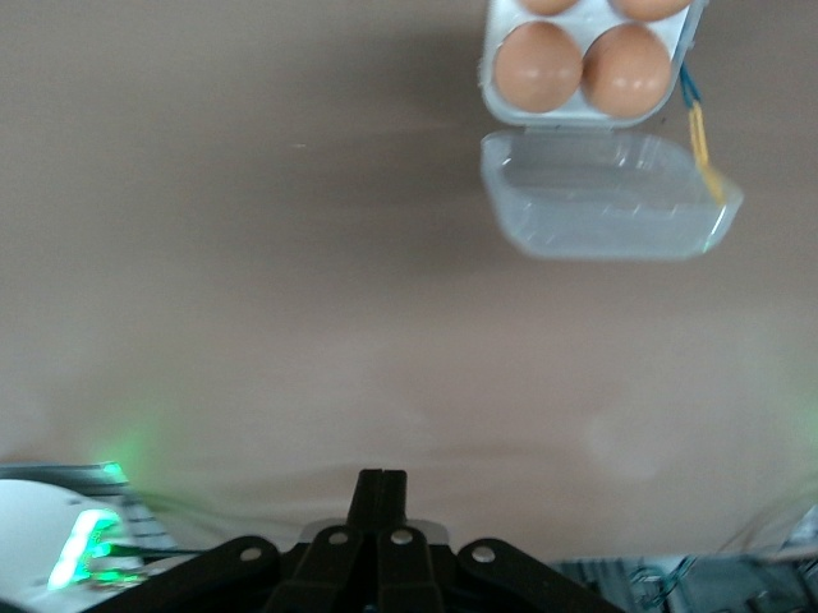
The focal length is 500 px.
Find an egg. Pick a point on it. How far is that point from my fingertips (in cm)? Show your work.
Where the fingertips would meet: pixel (381, 499), depth ~ 16.4 cm
Egg: pixel (538, 63), depth ~ 22.6 cm
Forward = object depth - fingertip depth = 22.6 - 16.4 = 6.2 cm
Right of the fingertips ~ 6.8 cm
Down from the fingertips ~ -17.6 cm
Straight-line distance = sqrt(forward**2 + right**2 + down**2) = sqrt(6.2**2 + 6.8**2 + (-17.6)**2) = 19.9 cm
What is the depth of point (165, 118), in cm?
29.7
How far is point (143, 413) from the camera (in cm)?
47.4
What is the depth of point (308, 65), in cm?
28.0
